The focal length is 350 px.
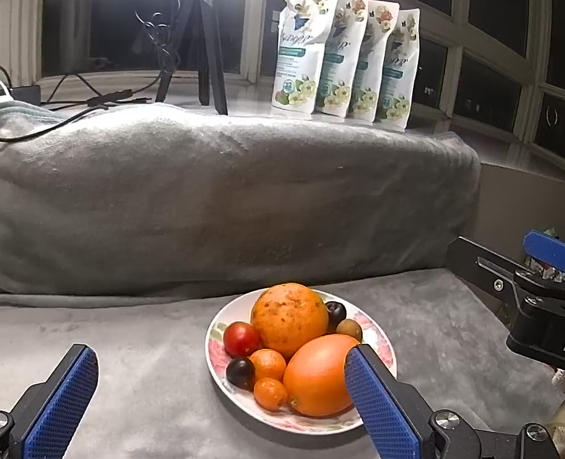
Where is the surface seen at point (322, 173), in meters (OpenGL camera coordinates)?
(0.046, 0.062, -0.385)

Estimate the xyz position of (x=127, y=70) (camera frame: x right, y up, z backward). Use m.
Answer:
(-0.462, 0.508, -0.941)

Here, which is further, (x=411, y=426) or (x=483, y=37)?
(x=483, y=37)

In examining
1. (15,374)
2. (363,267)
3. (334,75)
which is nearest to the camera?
(15,374)

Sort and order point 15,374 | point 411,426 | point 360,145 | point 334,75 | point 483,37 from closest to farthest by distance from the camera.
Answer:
1. point 411,426
2. point 15,374
3. point 360,145
4. point 334,75
5. point 483,37

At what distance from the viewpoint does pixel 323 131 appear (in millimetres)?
375

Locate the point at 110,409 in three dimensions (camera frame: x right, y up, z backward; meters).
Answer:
(-0.137, -0.149, -0.236)

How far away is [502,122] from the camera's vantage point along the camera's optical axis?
5.211 ft

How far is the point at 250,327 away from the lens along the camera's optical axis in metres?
0.30

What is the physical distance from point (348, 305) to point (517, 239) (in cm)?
53.2

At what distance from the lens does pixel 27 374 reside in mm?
237

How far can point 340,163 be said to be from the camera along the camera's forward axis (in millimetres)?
389

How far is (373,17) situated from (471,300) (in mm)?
485

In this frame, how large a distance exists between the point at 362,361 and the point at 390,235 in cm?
38.1

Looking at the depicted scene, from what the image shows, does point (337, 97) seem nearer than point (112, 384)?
No

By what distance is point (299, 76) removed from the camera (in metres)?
0.51

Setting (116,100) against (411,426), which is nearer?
(411,426)

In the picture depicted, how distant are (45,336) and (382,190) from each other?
0.42 meters

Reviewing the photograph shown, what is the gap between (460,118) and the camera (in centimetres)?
143.7

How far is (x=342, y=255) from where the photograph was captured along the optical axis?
45.4 cm

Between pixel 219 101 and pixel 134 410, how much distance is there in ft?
1.15

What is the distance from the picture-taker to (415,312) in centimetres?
42.2

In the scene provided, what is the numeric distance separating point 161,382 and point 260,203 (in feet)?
0.67
